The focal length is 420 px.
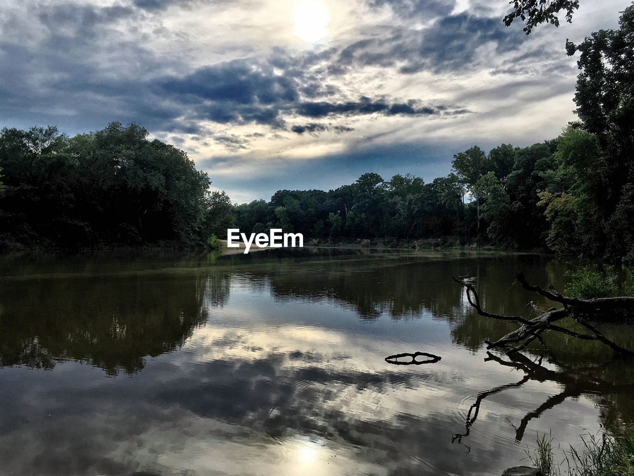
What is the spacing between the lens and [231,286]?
19579 mm

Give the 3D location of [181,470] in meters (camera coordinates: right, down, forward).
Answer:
(-1.37, 2.36, 4.22)

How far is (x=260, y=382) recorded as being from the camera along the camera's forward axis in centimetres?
683

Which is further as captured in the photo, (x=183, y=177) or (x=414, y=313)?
(x=183, y=177)

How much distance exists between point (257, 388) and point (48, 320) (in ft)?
25.3

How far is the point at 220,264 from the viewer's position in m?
33.7

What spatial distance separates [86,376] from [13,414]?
5.08ft

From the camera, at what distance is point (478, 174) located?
3137 inches

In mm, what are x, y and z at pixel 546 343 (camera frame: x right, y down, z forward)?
(5209, 2392, 9594)

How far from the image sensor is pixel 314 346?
9236 mm

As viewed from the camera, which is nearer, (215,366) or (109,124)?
(215,366)

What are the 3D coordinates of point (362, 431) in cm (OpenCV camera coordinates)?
(56, 238, 515)

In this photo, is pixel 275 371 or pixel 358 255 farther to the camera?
pixel 358 255

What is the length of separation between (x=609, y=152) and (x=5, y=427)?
22980 millimetres

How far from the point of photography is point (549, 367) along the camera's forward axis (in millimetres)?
7932

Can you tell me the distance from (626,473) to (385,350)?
5681 millimetres

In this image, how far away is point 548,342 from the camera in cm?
970

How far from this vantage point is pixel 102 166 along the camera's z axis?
2104 inches

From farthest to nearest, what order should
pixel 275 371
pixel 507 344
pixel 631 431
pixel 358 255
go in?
pixel 358 255
pixel 507 344
pixel 275 371
pixel 631 431

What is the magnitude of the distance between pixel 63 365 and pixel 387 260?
35.2 meters

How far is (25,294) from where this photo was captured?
1492 cm

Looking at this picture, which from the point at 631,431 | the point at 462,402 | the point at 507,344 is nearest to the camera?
the point at 631,431

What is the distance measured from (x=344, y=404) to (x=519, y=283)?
55.1 ft
